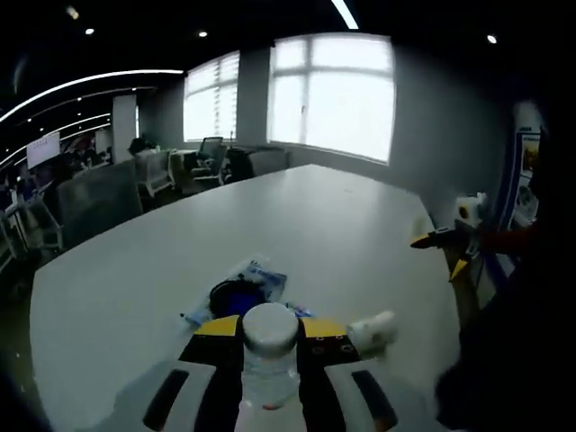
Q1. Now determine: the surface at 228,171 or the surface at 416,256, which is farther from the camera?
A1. The surface at 228,171.

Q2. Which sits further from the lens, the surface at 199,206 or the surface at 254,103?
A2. The surface at 254,103.

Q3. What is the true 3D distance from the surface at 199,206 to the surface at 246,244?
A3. 1.2 feet.

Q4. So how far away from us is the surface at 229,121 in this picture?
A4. 9.0 feet.

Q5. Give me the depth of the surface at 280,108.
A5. 7.2 feet.

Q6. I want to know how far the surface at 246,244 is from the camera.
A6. 1.8 feet.

